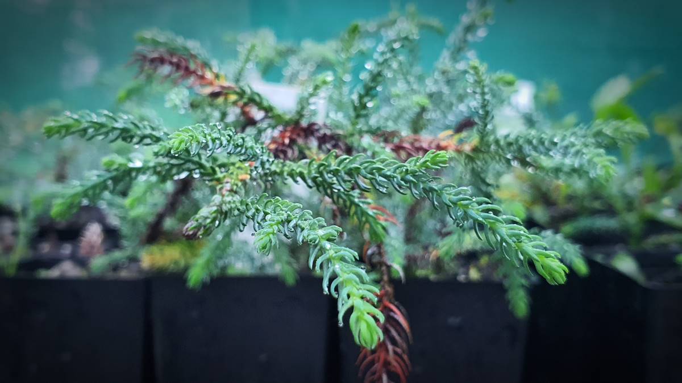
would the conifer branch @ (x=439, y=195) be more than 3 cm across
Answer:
no
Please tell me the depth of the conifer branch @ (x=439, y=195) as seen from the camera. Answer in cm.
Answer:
approx. 13.0 cm
